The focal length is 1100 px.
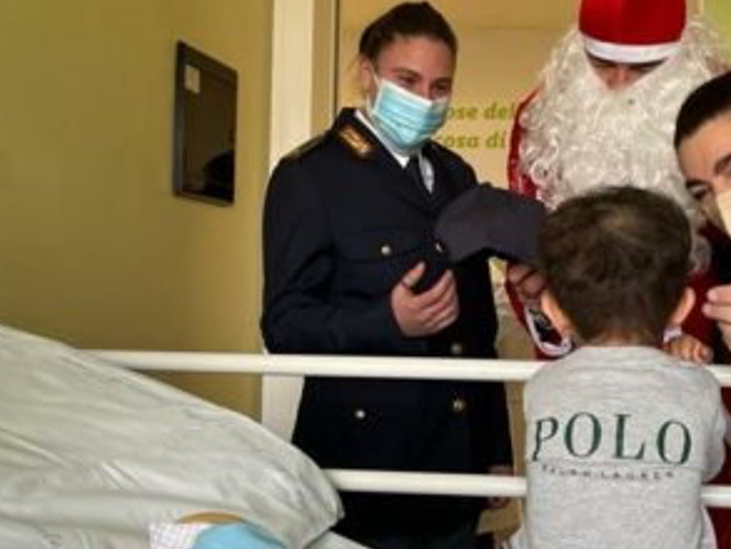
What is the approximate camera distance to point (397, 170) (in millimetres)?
1945

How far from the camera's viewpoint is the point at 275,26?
3018 millimetres

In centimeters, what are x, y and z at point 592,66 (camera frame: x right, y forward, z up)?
(46, 216, 42)

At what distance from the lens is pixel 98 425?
1216mm

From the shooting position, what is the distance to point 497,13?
5.60 m

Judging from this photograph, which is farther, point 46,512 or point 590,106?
point 590,106

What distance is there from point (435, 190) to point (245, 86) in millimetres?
1055

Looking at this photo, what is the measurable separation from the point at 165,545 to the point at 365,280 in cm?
100

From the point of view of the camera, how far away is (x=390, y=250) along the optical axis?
1882 millimetres

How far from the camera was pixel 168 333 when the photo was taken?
251cm

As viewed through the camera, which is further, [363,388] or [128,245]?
[128,245]

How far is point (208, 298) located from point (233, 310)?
17 centimetres

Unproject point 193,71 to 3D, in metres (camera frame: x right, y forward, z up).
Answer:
(-0.39, 2.58, 0.47)

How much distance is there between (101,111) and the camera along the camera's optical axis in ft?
7.24

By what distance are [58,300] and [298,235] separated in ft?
1.64

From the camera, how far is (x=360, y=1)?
538 centimetres

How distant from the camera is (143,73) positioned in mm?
2369

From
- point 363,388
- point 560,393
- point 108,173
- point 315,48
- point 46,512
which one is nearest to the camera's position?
point 46,512

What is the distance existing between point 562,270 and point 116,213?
3.90ft

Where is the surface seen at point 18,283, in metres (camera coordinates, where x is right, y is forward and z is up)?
(-0.59, 1.95, -0.01)

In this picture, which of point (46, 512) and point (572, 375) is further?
point (572, 375)

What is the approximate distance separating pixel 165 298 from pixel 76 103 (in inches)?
21.3

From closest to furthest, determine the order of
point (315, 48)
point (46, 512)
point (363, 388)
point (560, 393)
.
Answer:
point (46, 512) < point (560, 393) < point (363, 388) < point (315, 48)
